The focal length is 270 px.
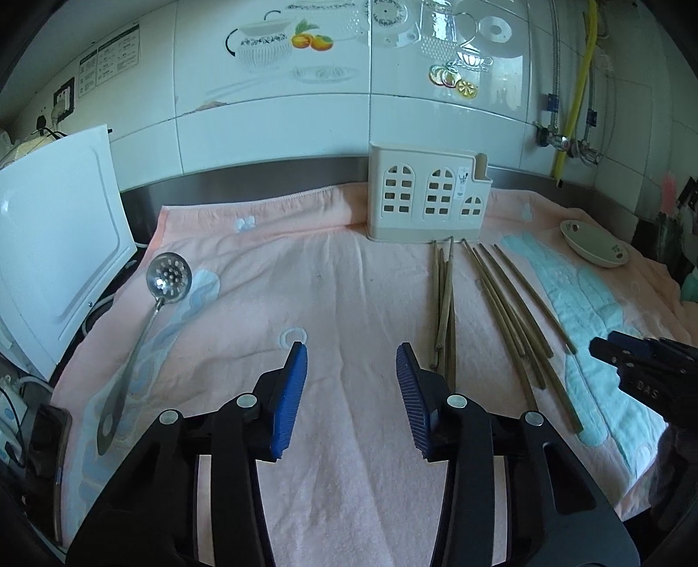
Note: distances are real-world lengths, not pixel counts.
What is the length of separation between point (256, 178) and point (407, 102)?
0.280 meters

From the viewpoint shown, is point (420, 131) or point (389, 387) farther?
point (420, 131)

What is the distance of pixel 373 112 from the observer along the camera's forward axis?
14.78 inches

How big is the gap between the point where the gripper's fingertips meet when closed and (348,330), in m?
0.125

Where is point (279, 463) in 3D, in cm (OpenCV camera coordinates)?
(-4.9, 12.3, 14.8)

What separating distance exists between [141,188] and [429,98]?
534 millimetres

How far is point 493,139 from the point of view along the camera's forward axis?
417 millimetres

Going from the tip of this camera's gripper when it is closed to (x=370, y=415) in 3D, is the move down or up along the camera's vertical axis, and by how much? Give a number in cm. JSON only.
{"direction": "down", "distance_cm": 6.4}

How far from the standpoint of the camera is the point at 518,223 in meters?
0.479

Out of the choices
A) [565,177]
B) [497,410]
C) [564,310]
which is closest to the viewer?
[497,410]

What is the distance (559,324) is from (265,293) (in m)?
0.350

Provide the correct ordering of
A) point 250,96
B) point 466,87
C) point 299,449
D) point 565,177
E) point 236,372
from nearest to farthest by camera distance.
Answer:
1. point 299,449
2. point 236,372
3. point 250,96
4. point 466,87
5. point 565,177

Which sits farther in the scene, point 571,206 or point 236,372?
point 571,206

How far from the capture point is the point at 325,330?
254mm

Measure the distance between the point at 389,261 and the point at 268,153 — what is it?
26.6cm

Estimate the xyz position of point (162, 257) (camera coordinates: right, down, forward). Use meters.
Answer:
(-0.234, -0.031, 0.273)

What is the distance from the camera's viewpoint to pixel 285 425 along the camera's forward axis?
7.4cm

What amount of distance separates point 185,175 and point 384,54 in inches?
15.22

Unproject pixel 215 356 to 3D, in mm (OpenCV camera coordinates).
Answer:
(-125, 69, 219)

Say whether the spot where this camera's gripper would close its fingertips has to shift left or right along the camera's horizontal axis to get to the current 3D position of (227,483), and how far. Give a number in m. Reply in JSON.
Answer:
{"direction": "left", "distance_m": 0.028}

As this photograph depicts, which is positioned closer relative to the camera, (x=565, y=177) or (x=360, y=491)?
(x=360, y=491)

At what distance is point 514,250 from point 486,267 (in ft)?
0.387

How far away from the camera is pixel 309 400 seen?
192 millimetres

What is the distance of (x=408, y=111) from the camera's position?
0.379 metres

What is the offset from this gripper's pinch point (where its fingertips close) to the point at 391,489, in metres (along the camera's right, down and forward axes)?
(0.026, 0.101, 0.005)

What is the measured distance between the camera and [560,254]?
399 mm

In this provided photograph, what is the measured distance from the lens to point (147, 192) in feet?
1.197
